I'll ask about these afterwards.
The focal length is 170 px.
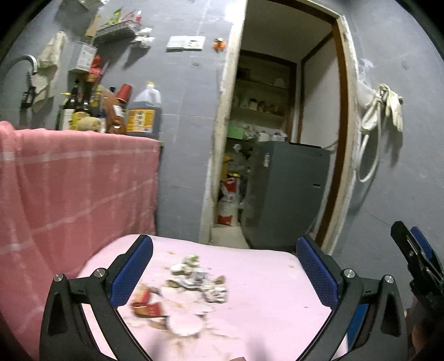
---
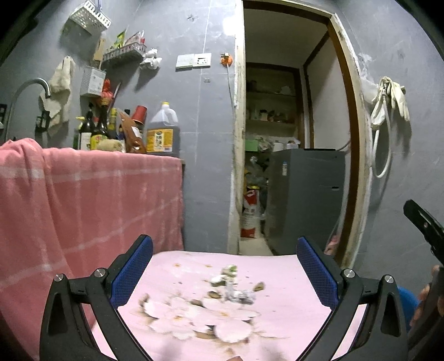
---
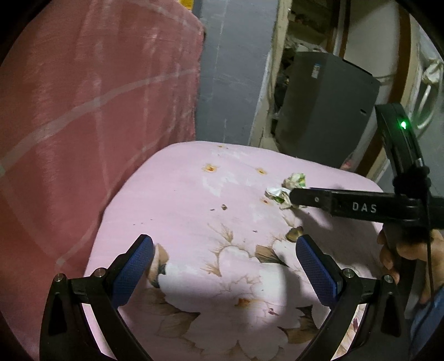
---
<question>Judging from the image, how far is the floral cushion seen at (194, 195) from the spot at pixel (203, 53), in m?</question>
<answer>Best guess: 0.497 m.</answer>
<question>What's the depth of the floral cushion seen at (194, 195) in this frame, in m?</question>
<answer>Somewhere near 0.168 m.</answer>
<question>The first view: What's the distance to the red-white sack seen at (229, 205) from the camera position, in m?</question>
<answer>The depth is 1.685 m.</answer>
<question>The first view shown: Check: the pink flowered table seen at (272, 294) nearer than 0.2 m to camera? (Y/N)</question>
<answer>N</answer>
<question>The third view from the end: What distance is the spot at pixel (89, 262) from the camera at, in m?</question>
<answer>I'd say 0.238 m.</answer>
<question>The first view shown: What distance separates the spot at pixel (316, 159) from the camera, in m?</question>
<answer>Depth: 1.101 m.</answer>
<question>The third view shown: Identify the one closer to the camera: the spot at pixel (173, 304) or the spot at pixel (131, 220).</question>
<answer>The spot at pixel (173, 304) is nearer.</answer>
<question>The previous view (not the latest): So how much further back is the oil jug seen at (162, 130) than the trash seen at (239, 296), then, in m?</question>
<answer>The oil jug seen at (162, 130) is farther by 0.378 m.</answer>
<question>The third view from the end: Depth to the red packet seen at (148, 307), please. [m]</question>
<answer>That's 0.185 m.</answer>
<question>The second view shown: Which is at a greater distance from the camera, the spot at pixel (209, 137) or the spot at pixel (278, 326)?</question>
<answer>Looks like the spot at pixel (209, 137).</answer>
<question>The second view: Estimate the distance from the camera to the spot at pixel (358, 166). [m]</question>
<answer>The camera is 0.738 m from the spot at pixel (358, 166).</answer>
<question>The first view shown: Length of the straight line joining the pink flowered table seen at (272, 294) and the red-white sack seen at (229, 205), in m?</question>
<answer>About 1.431 m.</answer>
